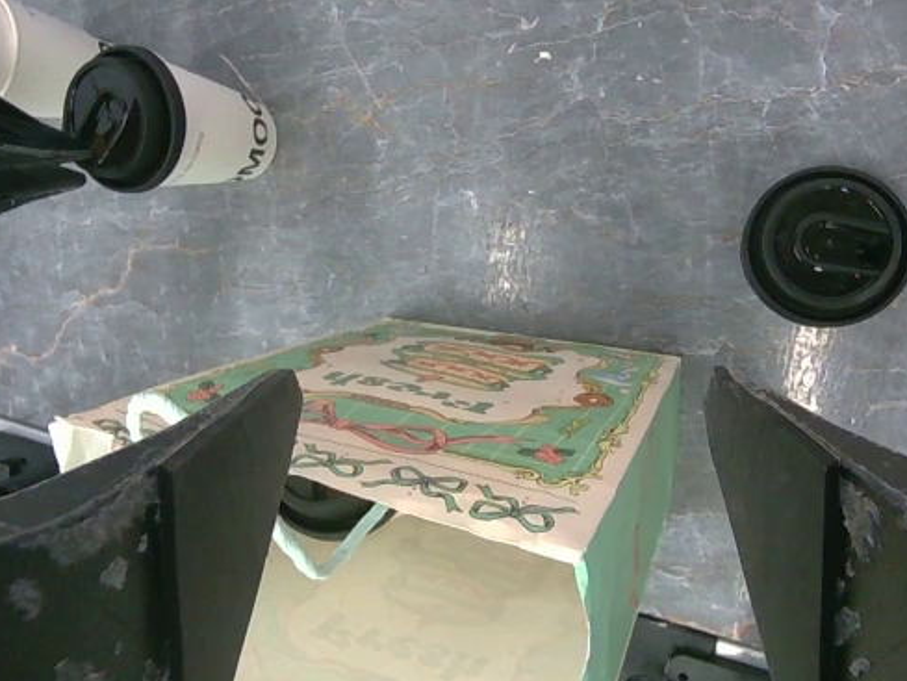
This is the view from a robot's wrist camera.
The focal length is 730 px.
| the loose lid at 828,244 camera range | 39 centimetres |
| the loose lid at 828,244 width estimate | 9 centimetres |
